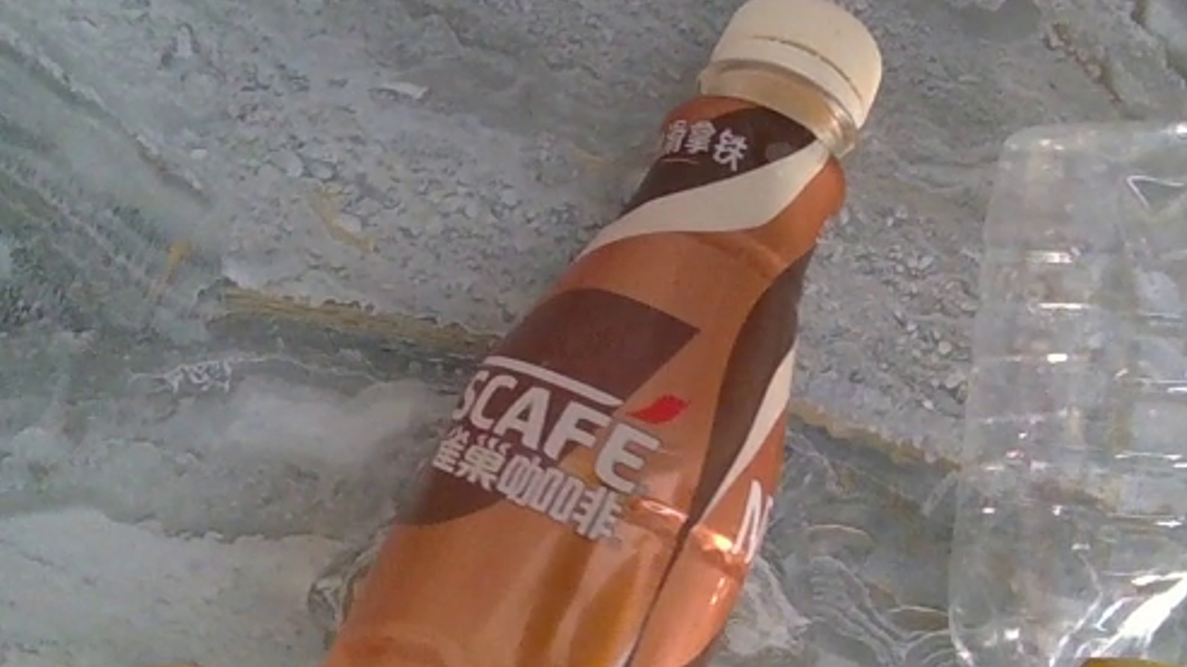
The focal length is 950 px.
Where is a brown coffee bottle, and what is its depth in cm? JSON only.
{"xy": [591, 581], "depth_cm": 14.0}
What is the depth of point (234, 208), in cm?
18.1
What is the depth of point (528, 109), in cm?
19.3
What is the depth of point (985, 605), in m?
0.217
